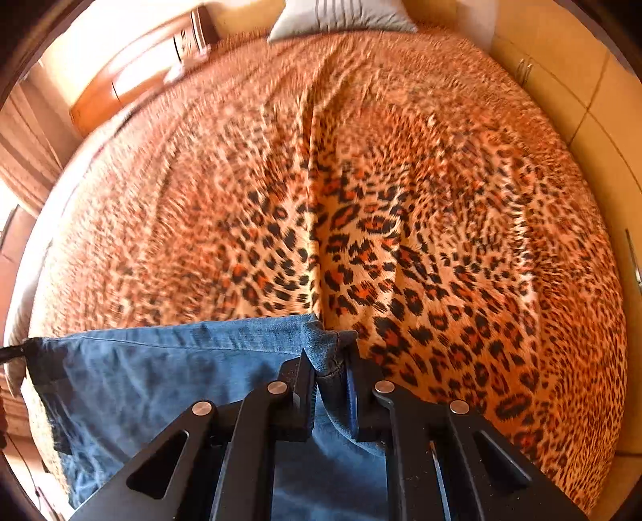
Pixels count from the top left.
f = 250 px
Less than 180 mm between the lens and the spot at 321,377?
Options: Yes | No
Yes
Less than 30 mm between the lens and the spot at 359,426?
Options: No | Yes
No
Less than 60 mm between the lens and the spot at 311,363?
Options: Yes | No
No
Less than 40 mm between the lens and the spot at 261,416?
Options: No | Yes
No
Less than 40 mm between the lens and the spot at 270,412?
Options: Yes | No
No
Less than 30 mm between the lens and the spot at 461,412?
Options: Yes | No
No
